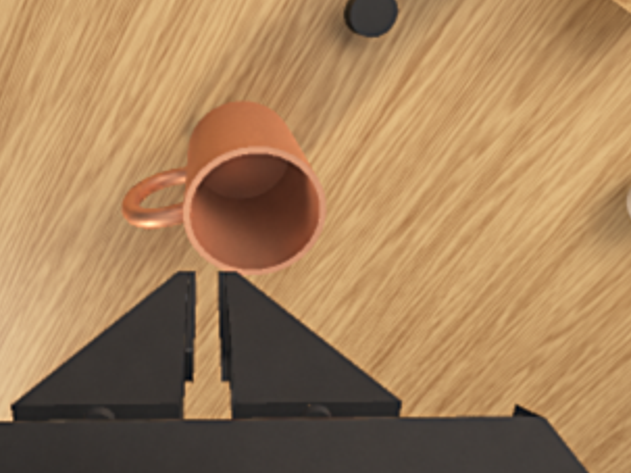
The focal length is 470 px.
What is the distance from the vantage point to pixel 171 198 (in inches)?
11.68

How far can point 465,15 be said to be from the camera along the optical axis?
28.1 cm

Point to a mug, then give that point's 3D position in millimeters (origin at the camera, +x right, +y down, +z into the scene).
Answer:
(242, 194), at (-52, -30, 303)

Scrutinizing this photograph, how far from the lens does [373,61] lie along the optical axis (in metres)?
0.28

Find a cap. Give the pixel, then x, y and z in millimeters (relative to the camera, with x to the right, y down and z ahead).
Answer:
(371, 13), at (29, -126, 253)

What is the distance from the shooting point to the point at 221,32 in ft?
0.82
